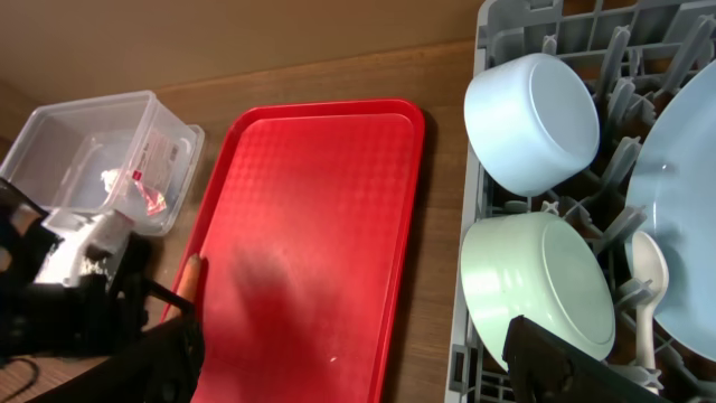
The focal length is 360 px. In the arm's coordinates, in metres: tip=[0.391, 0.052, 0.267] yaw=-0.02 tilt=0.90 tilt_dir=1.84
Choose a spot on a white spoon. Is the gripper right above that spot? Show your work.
White spoon: pixel (649, 263)
Going straight down, the gripper lands at: (457, 356)
Gap right in the picture: about 0.142 m
Gap up in the picture: about 0.057 m
Picture right, in the arm's axes = (cos(yaw), sin(yaw)) = (cos(-0.02), sin(-0.02)) = (1.000, -0.020)
Picture up, in the arm's axes = (-sin(yaw), cos(yaw)) = (0.020, 1.000)
Move = gap right * picture right + gap up * picture up = 0.142 * (1.000, -0.020) + 0.057 * (0.020, 1.000) = (0.143, 0.054) m
Target = tip + move = (0.391, 0.052) + (0.143, 0.054) = (0.534, 0.106) m
Distance to move = sqrt(0.143^2 + 0.054^2) = 0.153 m
Lined up (within 0.02 m)? 0.153 >= 0.02, so no
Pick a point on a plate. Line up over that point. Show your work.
Plate: pixel (682, 213)
Going straight down, the gripper lands at: (457, 356)
Gap right in the picture: about 0.176 m
Gap up in the picture: about 0.095 m
Picture right, in the arm's axes = (cos(yaw), sin(yaw)) = (cos(-0.02), sin(-0.02)) = (1.000, -0.020)
Picture up, in the arm's axes = (-sin(yaw), cos(yaw)) = (0.020, 1.000)
Move = gap right * picture right + gap up * picture up = 0.176 * (1.000, -0.020) + 0.095 * (0.020, 1.000) = (0.178, 0.091) m
Target = tip + move = (0.391, 0.052) + (0.178, 0.091) = (0.569, 0.143) m
Distance to move = sqrt(0.178^2 + 0.091^2) = 0.200 m
Lined up already (within 0.02 m)? 0.200 >= 0.02, so no
